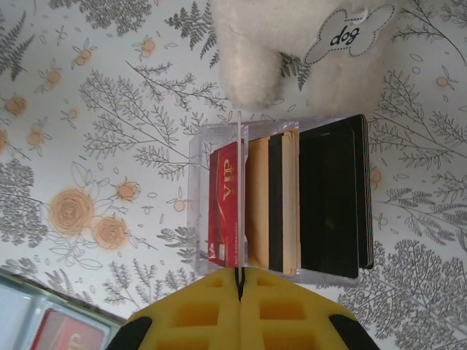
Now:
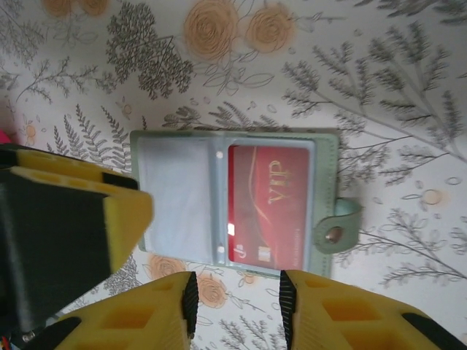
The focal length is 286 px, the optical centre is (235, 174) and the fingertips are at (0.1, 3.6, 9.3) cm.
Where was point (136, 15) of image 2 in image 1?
[20, 173]
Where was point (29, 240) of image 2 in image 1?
out of view
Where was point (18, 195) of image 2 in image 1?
out of view
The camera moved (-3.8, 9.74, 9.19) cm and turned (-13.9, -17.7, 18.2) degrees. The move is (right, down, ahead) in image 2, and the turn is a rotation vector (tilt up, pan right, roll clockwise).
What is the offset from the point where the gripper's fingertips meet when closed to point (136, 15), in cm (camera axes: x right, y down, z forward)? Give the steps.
Same point in image 1: (20, 173)
Lens distortion: small
With the camera's turn undone = (20, 173) rotated by (13.9, 17.7, -18.2) degrees = (132, 154)
Shift in y = 154 - 15 = 139 px
Pixels from centre = 154 - 174 = -20 px
Depth = (focal length * move down - pixels from centre * move ahead) / shift = (286 * 9.74 - (-20) * 9.19) / 139 = (2785.64 - (-183.8)) / 139 = 2969.44 / 139 = 21.4 cm
Right of the camera: about -7.5 cm
Down from the camera: about -12.1 cm
Offset = (right, down, depth) - fingertips = (-7.5, -12.1, 21.4) - (0.1, 3.6, 9.3) = (-7.6, -15.7, 12.1) cm
Is that point where the fingertips would close? no
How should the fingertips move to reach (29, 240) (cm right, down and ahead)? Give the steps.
Same point in image 1: out of view, so can't triangulate
Depth: about 9.9 cm
Right of the camera = (x - centre x) * depth / focal length = (29 - 235) * 9.9 / 286 = -7.1 cm
Down from the camera = (y - centre y) * depth / focal length = (240 - 174) * 9.9 / 286 = 2.3 cm
Offset = (right, down, depth) - fingertips = (-7.1, 2.3, 9.9) - (0.1, 3.6, 9.3) = (-7.2, -1.3, 0.6) cm
Is that point where the fingertips would close? no
